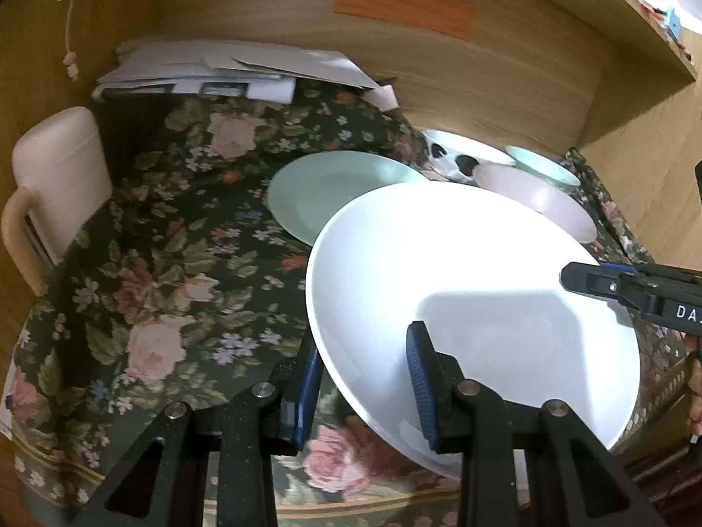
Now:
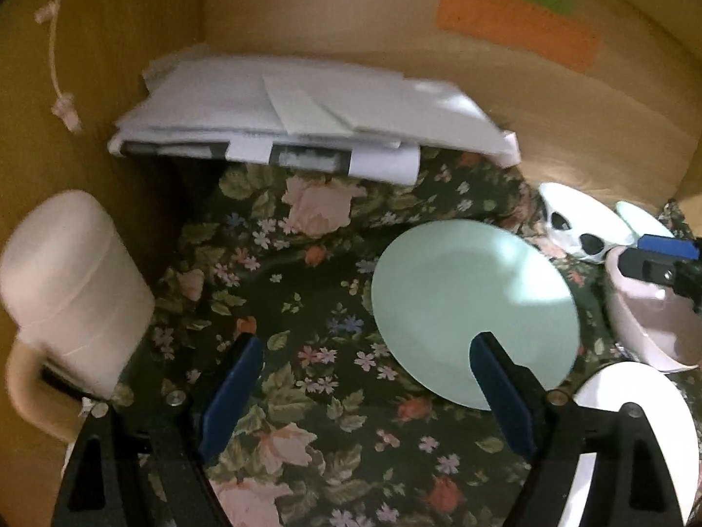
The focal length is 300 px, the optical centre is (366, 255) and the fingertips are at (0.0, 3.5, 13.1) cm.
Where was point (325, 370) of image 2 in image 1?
[230, 241]
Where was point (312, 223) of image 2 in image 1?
[228, 148]
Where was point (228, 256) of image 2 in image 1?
[167, 179]
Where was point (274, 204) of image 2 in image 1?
[202, 134]
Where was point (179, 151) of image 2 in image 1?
[143, 91]
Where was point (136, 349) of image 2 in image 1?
[97, 211]
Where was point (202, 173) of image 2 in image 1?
[153, 119]
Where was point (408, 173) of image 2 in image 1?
[285, 95]
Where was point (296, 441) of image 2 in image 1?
[203, 286]
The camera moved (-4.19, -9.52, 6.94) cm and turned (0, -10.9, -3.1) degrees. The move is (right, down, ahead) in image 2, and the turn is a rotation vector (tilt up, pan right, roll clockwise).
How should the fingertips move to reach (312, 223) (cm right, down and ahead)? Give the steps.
Match in image 1: (228, 148)
Lens distortion: too large to triangulate
Estimated depth: about 23.1 cm
Right of the camera = (x - centre x) * depth / focal length = (312 - 366) * 23.1 / 300 = -4.2 cm
Down from the camera = (y - centre y) * depth / focal length = (223 - 255) * 23.1 / 300 = -2.5 cm
Offset = (right, down, depth) - fingertips = (-4.2, -2.5, 23.1) - (0.0, 3.5, 13.1) = (-4.2, -6.0, 10.0) cm
Between the fingers? no
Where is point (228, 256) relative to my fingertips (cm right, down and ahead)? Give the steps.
Match in image 1: (167, 179)
Lens distortion: too large to triangulate
Estimated depth: about 23.3 cm
Right of the camera: about -11.6 cm
Down from the camera: about 0.1 cm
Offset = (right, down, depth) - fingertips = (-11.6, 0.1, 23.3) - (0.0, 3.5, 13.1) = (-11.6, -3.4, 10.2) cm
Between the fingers? no
